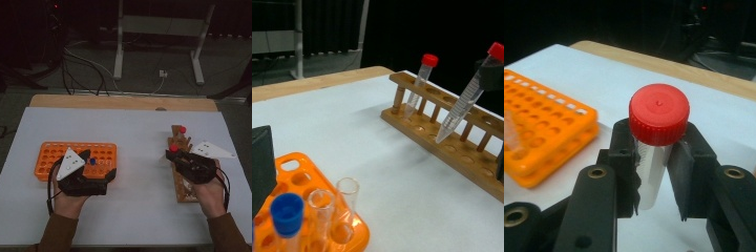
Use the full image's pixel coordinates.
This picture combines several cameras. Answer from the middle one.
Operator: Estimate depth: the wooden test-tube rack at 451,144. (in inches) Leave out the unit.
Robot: 14.4
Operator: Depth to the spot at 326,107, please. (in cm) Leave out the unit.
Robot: 41.9
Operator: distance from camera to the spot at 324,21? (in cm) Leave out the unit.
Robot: 219.6
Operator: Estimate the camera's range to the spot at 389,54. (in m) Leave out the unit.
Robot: 1.398
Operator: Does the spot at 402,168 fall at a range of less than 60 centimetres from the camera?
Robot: yes
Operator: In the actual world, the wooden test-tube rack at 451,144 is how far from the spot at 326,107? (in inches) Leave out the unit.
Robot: 8.9
